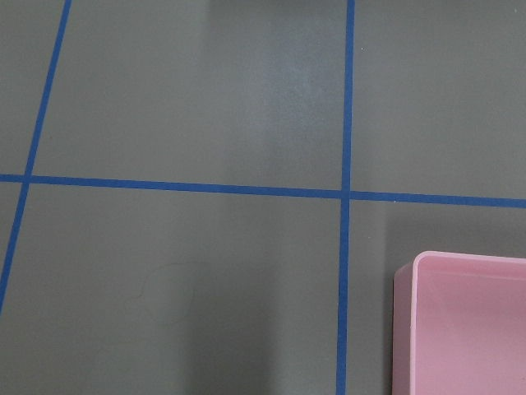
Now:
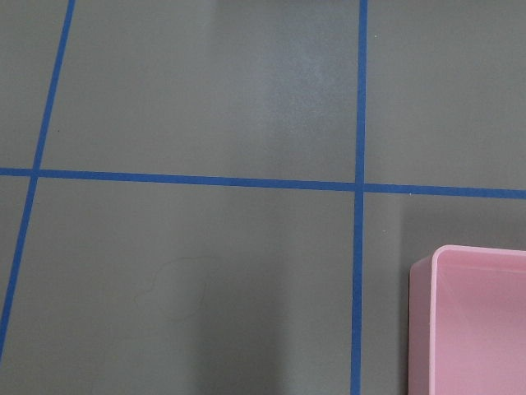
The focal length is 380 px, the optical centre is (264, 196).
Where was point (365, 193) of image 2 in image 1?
[351, 201]
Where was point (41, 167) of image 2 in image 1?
[33, 173]
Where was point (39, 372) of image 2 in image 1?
[29, 377]
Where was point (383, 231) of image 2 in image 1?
[368, 238]
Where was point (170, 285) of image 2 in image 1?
[160, 291]
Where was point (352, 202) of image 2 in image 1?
[339, 209]
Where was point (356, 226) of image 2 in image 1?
[342, 233]
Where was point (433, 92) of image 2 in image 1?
[417, 103]
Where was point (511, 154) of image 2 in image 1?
[492, 163]
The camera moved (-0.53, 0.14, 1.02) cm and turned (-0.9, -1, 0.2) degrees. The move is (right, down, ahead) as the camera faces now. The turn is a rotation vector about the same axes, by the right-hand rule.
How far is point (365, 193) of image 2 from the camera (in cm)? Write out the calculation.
Same point in image 1: (351, 201)
Lens distortion: small
With the camera's turn undone = (351, 201) rotated by (0.9, 1, -0.2) degrees = (358, 195)
Parallax in x = 358 - 365 = -7 px, too small to triangulate
Depth by eye ≈ 43.9 cm
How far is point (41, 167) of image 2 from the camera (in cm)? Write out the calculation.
Same point in image 1: (33, 173)
Lens distortion: small
With the camera's turn undone = (33, 173) rotated by (0.9, 1, -0.2) degrees = (42, 168)
Parallax in x = 42 - 41 = 1 px, too small to triangulate
Depth by eye ≈ 48.3 cm
